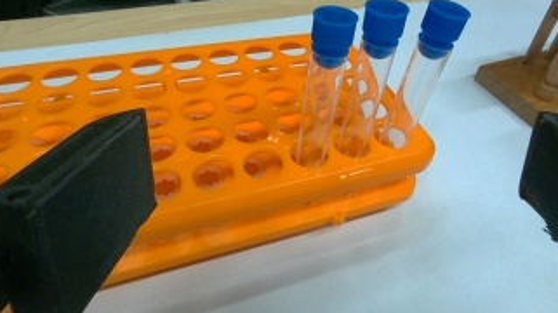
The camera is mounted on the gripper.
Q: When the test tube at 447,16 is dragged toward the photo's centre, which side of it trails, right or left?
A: Right.
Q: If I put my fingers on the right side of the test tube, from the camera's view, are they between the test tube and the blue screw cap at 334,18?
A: No.
